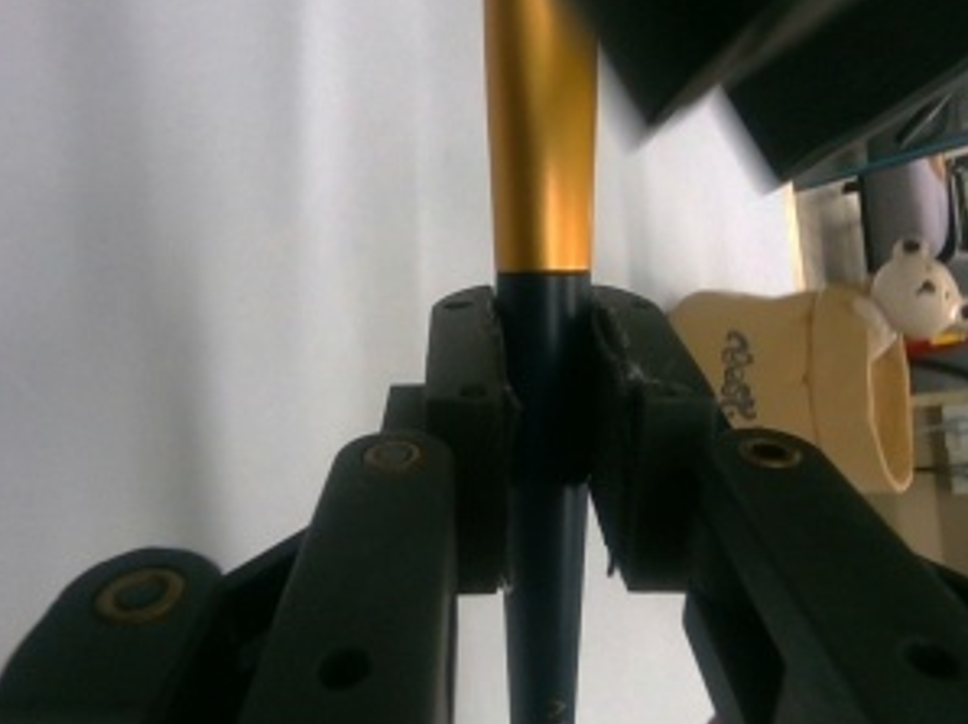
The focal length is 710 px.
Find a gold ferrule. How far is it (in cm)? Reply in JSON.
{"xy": [540, 43], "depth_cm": 7.6}
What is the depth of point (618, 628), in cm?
24.0
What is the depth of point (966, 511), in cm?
133.3
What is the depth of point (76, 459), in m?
0.116
